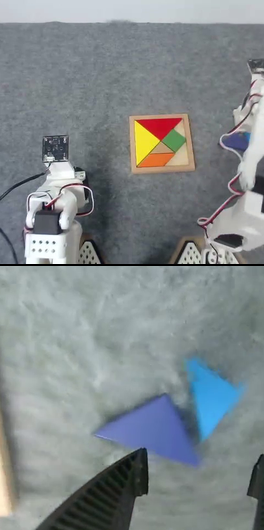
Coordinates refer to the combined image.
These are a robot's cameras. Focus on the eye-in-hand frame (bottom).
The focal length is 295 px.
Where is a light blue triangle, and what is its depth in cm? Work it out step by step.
Pixel: (212, 396)
Edge pixels: (194, 400), (242, 390)
Span in the image = √((242 - 194)² + (400 - 390)²) = 49 px
True span ≈ 2.9 cm
Depth = focal length · true span / span in the image = 295 · 2.9 / 49 = 17.5 cm
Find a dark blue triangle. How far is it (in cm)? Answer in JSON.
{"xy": [153, 430], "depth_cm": 16.9}
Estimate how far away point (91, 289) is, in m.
0.153
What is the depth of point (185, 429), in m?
0.175
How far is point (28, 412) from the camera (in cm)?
17.3
